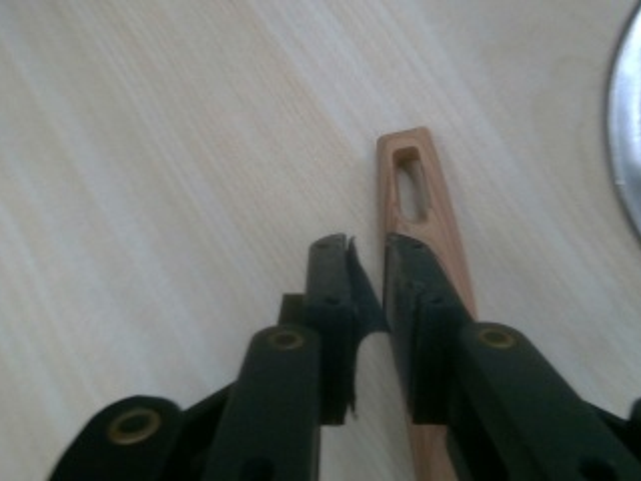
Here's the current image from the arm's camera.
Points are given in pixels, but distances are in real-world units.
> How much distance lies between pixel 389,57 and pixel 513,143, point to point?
approx. 4.8 cm
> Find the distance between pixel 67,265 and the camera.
approx. 14.9 cm
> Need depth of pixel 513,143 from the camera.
approx. 13.4 cm
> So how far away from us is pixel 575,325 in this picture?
approx. 12.6 cm
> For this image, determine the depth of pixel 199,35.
approx. 15.2 cm
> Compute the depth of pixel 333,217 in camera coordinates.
approx. 13.9 cm
